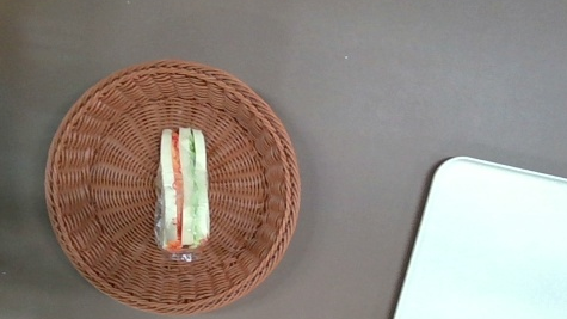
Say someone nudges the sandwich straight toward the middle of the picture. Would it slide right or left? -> right
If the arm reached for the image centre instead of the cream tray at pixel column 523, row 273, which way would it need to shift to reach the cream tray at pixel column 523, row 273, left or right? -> right
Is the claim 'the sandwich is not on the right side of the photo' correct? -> yes
